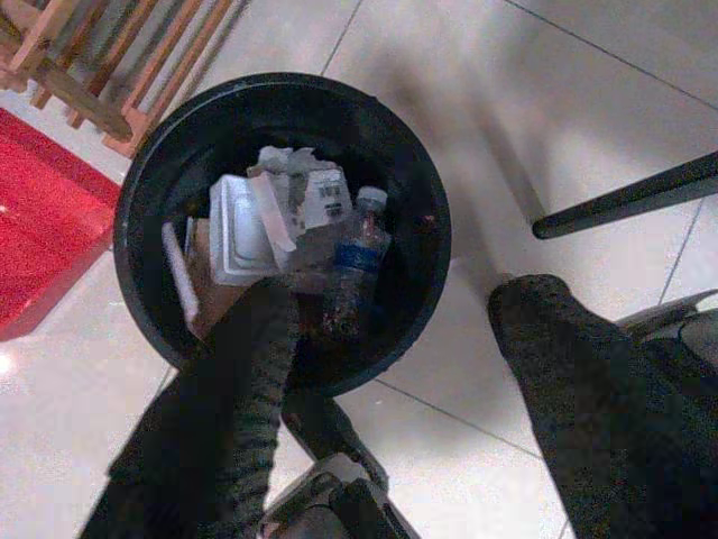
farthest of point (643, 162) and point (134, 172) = Point (643, 162)
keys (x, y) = Not in this picture
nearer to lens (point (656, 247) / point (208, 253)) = Point (208, 253)
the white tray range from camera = 470mm
